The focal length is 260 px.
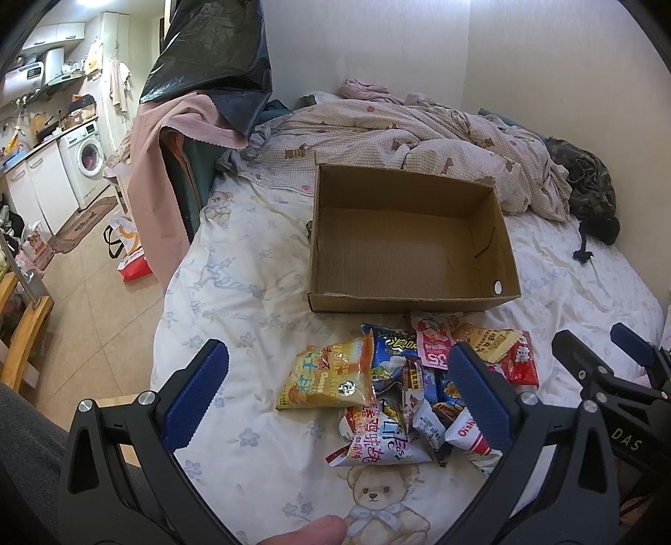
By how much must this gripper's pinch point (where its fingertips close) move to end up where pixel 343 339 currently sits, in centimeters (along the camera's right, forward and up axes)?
(0.8, 19.2, -5.6)

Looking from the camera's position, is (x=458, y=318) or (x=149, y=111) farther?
(x=149, y=111)

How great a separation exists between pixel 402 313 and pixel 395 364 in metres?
0.11

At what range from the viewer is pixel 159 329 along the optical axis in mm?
316

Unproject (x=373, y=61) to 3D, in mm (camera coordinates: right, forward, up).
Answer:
(239, 1297, 1373)

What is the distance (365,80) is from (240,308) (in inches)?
67.16

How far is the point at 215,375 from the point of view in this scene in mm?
89

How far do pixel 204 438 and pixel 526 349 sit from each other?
1.322ft

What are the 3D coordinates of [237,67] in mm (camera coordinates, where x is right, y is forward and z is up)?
(-315, 584, 635)

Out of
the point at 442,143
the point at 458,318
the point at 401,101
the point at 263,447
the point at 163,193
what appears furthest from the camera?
the point at 401,101

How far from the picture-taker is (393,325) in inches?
13.35

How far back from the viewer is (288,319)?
337mm

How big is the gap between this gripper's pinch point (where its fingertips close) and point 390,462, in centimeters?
15.2

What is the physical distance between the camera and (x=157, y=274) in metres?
0.70

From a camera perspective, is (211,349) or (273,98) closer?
(211,349)

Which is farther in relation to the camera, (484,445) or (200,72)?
(200,72)

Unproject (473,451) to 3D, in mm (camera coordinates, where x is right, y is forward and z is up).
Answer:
(133, 179, -178)

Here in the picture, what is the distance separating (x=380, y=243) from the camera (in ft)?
1.34

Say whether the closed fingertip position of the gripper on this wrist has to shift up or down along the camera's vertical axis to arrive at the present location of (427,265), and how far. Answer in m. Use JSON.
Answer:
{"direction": "up", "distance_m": 0.040}

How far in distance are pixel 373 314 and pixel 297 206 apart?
32.3 centimetres

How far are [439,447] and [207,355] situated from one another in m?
0.23

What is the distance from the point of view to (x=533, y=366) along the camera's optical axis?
24.4 cm

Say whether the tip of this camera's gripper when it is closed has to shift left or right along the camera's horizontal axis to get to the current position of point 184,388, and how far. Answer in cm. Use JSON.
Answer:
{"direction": "left", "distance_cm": 5.0}

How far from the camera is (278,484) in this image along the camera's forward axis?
0.587 feet

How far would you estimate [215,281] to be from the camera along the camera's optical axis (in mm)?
375

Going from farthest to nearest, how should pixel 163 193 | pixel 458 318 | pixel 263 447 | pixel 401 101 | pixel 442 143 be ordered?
pixel 401 101 → pixel 442 143 → pixel 163 193 → pixel 458 318 → pixel 263 447

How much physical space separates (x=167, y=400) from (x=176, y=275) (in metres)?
0.43
